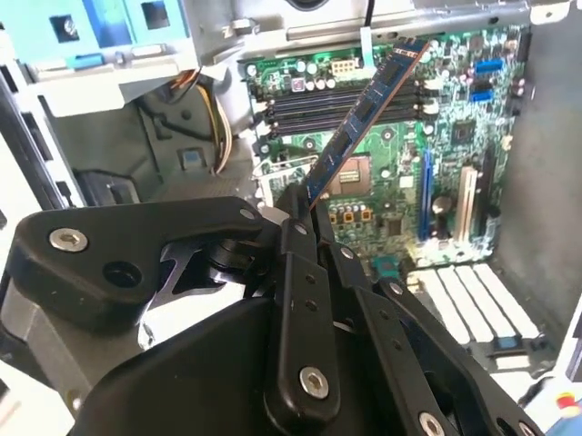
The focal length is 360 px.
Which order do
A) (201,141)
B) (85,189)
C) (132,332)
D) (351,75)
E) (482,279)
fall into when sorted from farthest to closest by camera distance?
(482,279) → (201,141) → (351,75) → (85,189) → (132,332)

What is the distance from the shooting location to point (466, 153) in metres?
0.35

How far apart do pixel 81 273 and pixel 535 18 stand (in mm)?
218

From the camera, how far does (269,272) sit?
105 millimetres

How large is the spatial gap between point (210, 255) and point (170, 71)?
0.371ft

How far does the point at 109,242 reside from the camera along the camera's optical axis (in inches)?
2.89

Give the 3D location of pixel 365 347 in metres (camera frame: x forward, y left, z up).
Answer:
(0.081, -0.017, -0.029)

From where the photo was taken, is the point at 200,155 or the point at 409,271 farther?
the point at 409,271

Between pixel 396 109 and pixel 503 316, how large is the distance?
0.22 metres

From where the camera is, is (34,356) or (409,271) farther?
(409,271)

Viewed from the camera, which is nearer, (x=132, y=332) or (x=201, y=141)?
(x=132, y=332)

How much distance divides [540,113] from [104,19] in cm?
33.0

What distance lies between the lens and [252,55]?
31.8cm

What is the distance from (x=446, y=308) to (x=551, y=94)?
0.21 m

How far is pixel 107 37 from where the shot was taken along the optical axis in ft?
0.55

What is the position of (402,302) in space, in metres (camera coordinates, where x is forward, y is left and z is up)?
(0.108, -0.034, -0.026)

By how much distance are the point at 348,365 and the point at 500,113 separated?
341 millimetres

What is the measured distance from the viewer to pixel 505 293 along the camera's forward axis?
0.37 m

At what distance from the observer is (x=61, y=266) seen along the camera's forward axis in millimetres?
63

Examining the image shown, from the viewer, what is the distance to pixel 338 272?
0.354ft

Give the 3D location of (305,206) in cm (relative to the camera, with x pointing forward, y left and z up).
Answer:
(14.6, -0.6, 0.4)

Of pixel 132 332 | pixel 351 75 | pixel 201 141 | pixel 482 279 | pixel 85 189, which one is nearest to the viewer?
pixel 132 332

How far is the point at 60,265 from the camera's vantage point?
0.207ft
